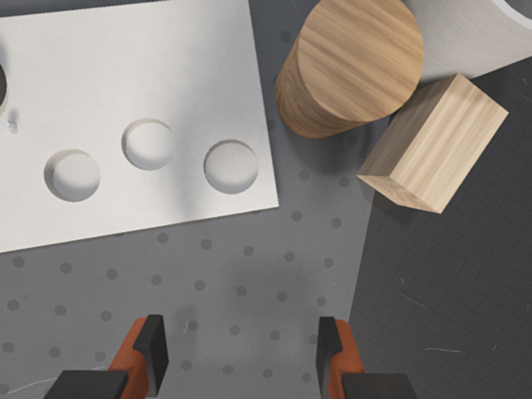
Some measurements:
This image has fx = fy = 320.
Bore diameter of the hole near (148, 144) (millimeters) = 29
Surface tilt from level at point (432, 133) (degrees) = 0
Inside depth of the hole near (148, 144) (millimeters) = 6
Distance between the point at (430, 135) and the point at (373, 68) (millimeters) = 54
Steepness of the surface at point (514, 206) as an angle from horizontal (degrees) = 0
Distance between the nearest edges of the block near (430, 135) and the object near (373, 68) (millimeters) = 23
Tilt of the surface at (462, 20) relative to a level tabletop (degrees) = 90
